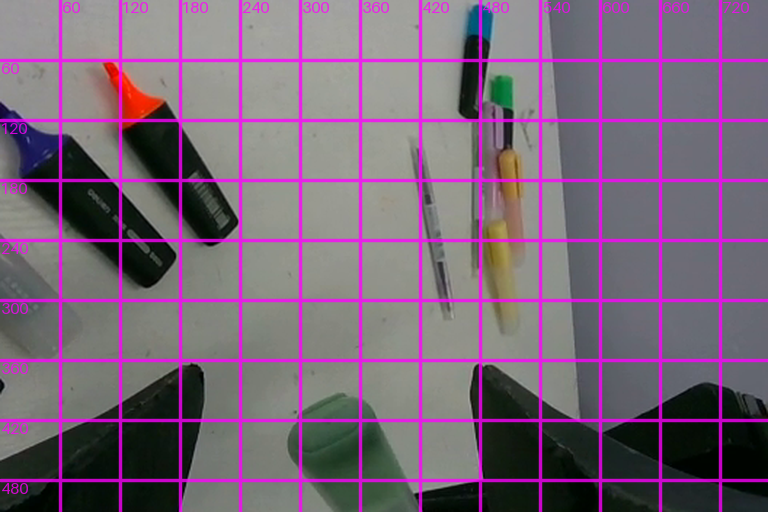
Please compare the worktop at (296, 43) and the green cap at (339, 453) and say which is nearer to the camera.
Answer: the green cap
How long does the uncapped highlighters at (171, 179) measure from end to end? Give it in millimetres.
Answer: 98 millimetres
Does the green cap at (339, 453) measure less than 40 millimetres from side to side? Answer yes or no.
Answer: yes
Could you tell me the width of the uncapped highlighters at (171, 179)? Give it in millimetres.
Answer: 26 millimetres
